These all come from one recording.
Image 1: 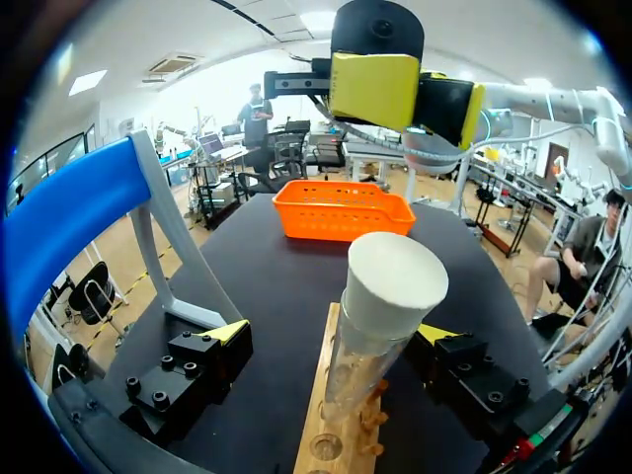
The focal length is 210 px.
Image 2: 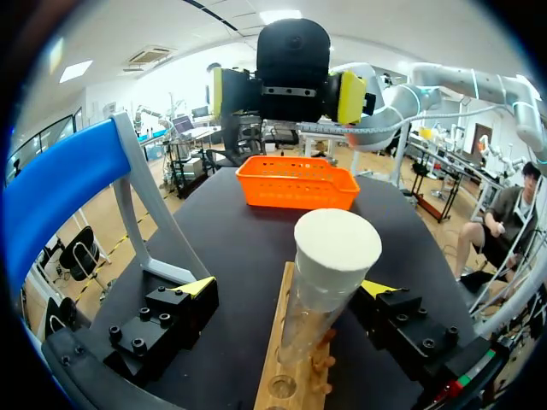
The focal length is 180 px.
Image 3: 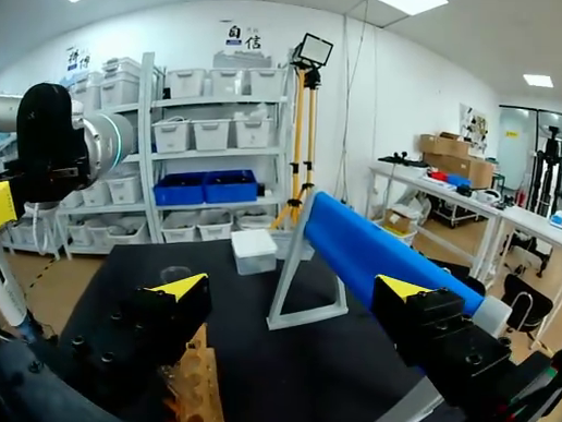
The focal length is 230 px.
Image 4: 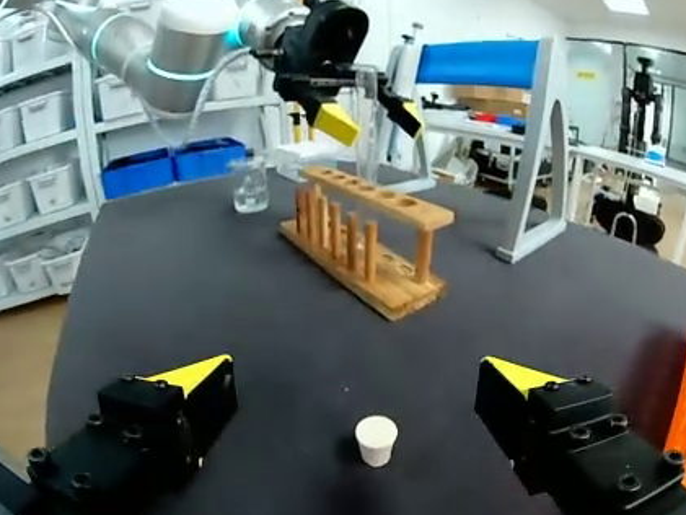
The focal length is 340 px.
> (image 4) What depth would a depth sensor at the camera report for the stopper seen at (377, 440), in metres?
0.16
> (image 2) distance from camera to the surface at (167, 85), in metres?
3.57
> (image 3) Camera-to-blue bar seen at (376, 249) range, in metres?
0.19
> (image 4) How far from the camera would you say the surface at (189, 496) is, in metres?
0.14
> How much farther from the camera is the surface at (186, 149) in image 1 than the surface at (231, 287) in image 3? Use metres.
1.87
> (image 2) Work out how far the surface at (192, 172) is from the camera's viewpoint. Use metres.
2.25
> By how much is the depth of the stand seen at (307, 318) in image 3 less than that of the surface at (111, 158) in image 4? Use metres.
1.47
